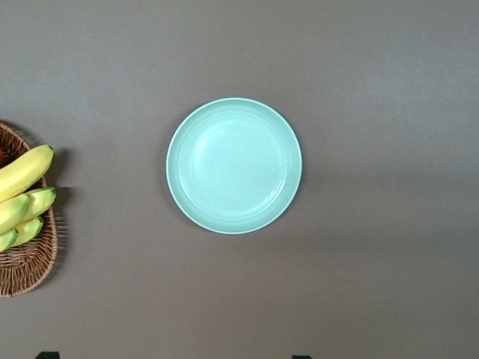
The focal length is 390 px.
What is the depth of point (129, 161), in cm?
59.8
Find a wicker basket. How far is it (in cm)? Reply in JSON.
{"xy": [6, 271], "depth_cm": 63.5}
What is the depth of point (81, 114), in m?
0.58
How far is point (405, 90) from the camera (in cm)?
56.5
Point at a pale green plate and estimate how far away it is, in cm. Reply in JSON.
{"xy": [234, 165], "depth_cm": 59.2}
